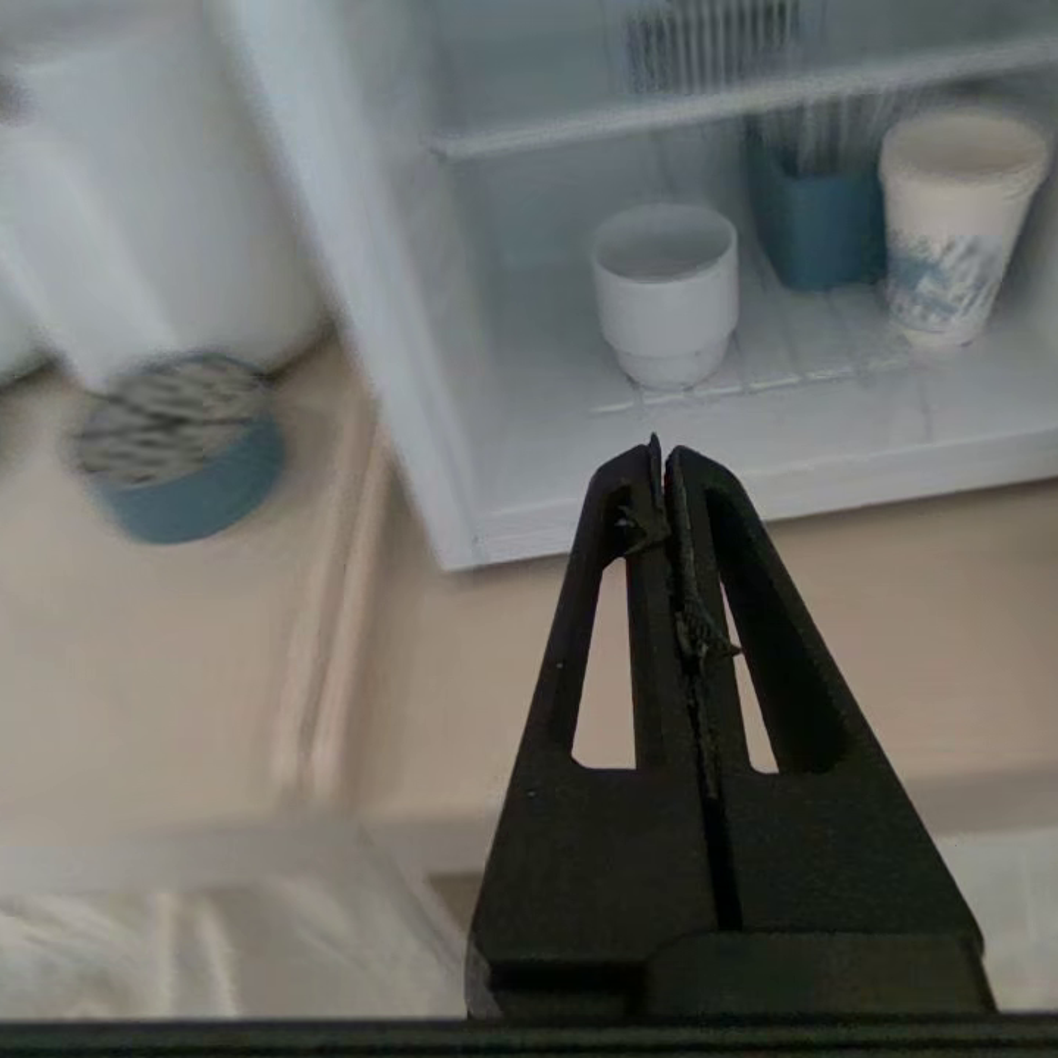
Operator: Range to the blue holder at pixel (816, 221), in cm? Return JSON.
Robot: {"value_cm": 49.4}
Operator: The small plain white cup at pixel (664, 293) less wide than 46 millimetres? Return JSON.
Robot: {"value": false}
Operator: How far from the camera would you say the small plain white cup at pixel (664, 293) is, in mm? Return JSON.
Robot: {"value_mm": 450}
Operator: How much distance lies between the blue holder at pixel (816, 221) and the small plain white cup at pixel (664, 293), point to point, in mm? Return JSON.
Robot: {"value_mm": 106}
